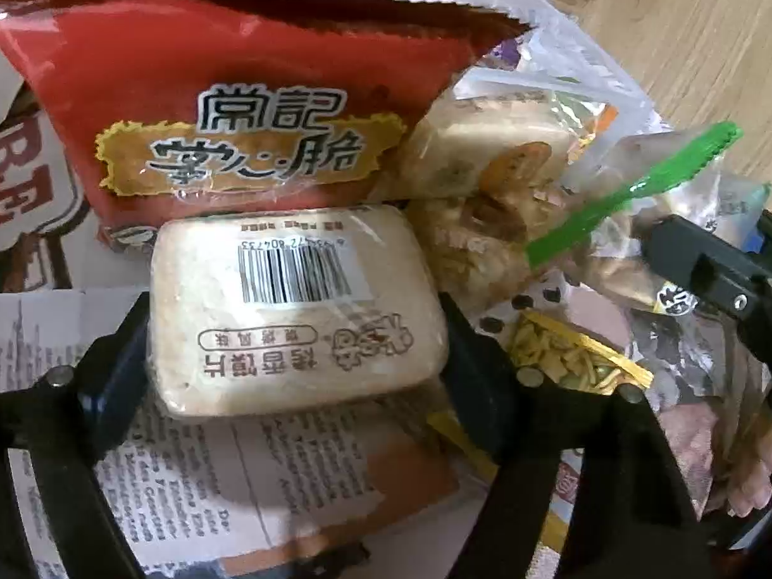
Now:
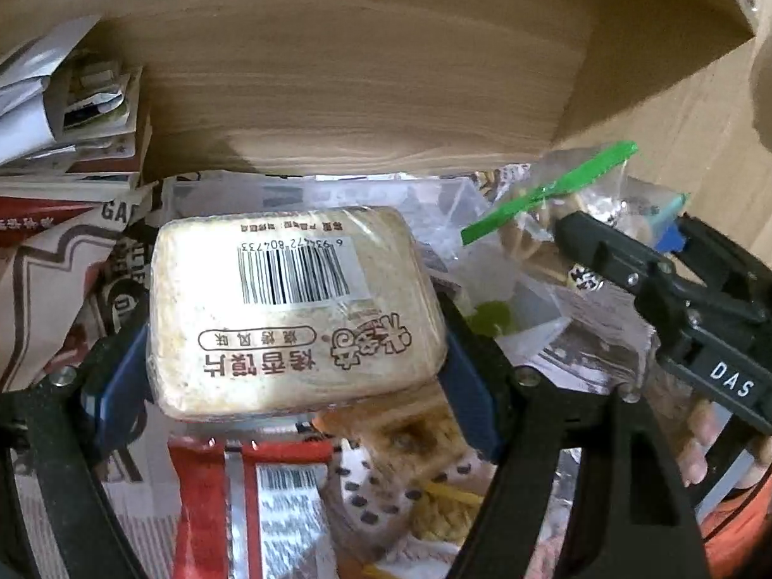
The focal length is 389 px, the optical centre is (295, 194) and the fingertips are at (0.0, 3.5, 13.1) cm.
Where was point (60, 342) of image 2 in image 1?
[3, 114]
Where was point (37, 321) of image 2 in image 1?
out of view
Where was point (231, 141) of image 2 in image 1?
out of view
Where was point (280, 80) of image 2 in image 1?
out of view
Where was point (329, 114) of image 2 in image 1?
out of view
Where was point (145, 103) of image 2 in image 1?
out of view
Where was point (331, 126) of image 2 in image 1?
out of view
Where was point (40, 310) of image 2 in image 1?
out of view
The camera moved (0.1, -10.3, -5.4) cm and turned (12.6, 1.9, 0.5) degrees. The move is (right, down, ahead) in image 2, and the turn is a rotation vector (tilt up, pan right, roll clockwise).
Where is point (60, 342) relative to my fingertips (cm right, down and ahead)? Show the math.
Match in image 1: (3, 114)
Lens distortion: too large to triangulate
Depth by eye ≈ 20.9 cm
Right of the camera ≈ -15.6 cm
Down from the camera ≈ 9.8 cm
From the fingertips = (right, down, depth) - fingertips = (-15.6, 9.8, 20.9) - (0.0, 3.5, 13.1) = (-15.6, 6.3, 7.8) cm
Between the fingers? no
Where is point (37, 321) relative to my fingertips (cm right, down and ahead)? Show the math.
Match in image 1: out of view, so can't triangulate
Depth by eye ≈ 20.6 cm
Right of the camera ≈ -17.2 cm
Down from the camera ≈ 8.5 cm
From the fingertips = (right, down, depth) - fingertips = (-17.2, 8.5, 20.6) - (0.0, 3.5, 13.1) = (-17.2, 5.0, 7.5) cm
Between the fingers? no
